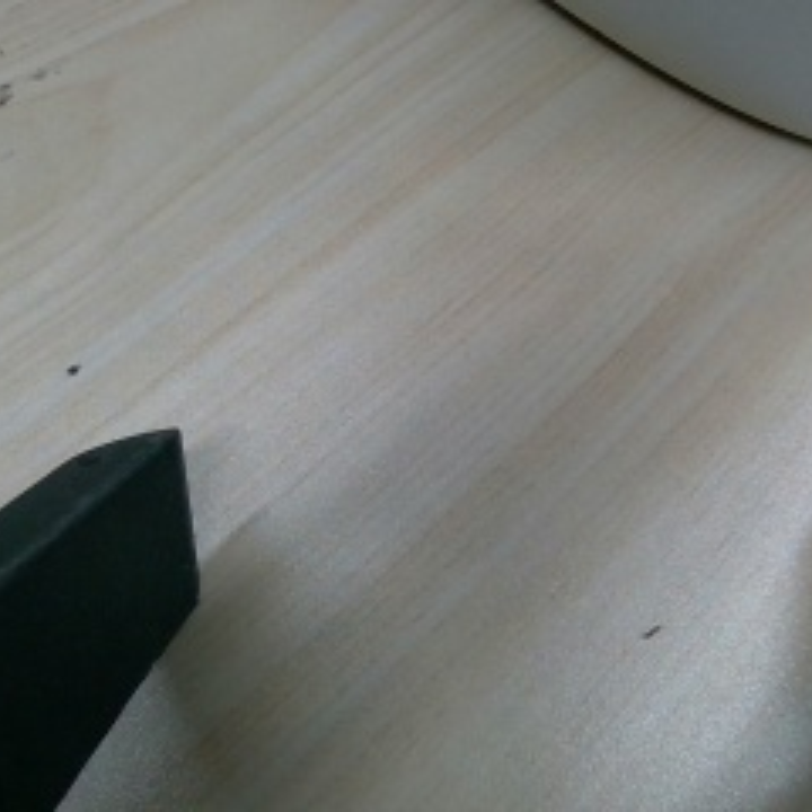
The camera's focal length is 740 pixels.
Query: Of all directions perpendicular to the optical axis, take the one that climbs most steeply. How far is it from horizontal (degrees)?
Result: 27
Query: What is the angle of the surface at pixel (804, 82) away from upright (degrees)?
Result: 1
